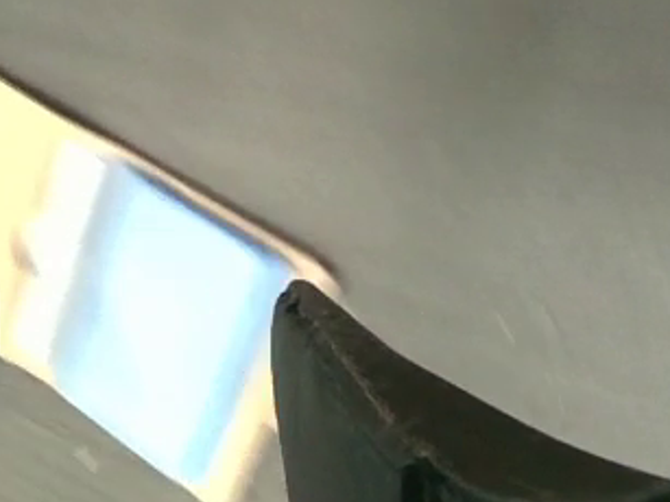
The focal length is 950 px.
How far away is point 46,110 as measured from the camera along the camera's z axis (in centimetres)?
31.9

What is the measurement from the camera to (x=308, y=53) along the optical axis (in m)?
0.279

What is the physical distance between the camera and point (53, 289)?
0.339 meters

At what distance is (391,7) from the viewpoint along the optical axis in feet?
0.878

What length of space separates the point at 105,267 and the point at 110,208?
0.022 meters

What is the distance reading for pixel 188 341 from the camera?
32.0 cm

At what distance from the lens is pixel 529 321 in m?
0.277

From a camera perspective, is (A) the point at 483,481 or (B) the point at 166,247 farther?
(B) the point at 166,247

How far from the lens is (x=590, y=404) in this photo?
278mm

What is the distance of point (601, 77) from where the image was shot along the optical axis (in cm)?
25.4

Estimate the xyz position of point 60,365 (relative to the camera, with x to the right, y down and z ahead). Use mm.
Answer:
(-104, 44, 348)

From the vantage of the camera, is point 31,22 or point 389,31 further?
point 31,22

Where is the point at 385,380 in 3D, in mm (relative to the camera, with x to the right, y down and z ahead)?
(5, 13, 102)

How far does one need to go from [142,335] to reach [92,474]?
0.072 meters

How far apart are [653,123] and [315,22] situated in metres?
0.093

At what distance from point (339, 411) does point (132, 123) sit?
0.744 feet

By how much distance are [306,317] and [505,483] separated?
0.054 meters

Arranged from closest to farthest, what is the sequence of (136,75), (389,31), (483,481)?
(483,481) → (389,31) → (136,75)

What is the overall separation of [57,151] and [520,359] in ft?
0.544

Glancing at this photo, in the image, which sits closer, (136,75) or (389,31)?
(389,31)

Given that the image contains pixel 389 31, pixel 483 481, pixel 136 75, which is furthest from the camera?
pixel 136 75

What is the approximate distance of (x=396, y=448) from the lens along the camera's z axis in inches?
3.33

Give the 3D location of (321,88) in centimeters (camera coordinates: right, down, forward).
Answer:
(-0.5, -4.8, 28.1)
